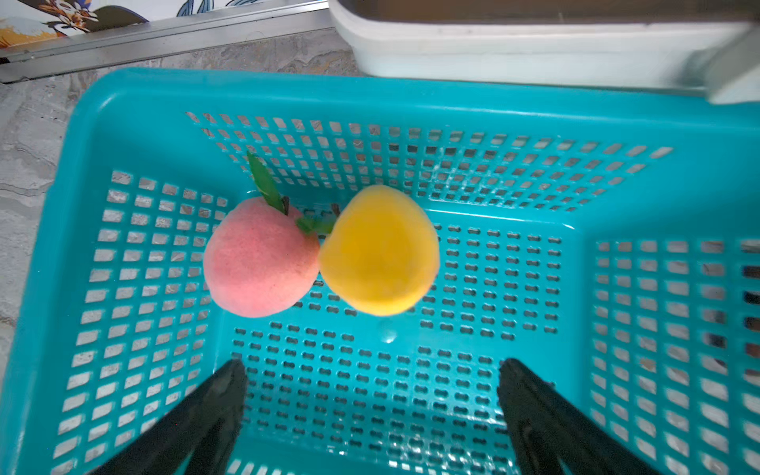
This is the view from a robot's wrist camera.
### As the picture shows it, must the pink peach at (258, 259) be moved right or left so that it lines up with the unmoving gripper?
Right

### Against the pink peach at (258, 259), is the teal lattice basket at (411, 99) down or up in the picture?
Up

### If the robot picked up the yellow peach at (378, 251) and carried it over to the teal lattice basket at (411, 99), would it move up or down in the image?
Up

### Which lateral direction decreases the gripper's distance from the teal lattice basket at (411, 99)?
Right

### To get the pink peach at (258, 259) over to the yellow peach at (378, 251), would it have to go right or left in the image?
Right

### Would the fingertips undershoot the level of the pink peach at (258, 259) were the gripper moved 10 cm forward along its axis?
No

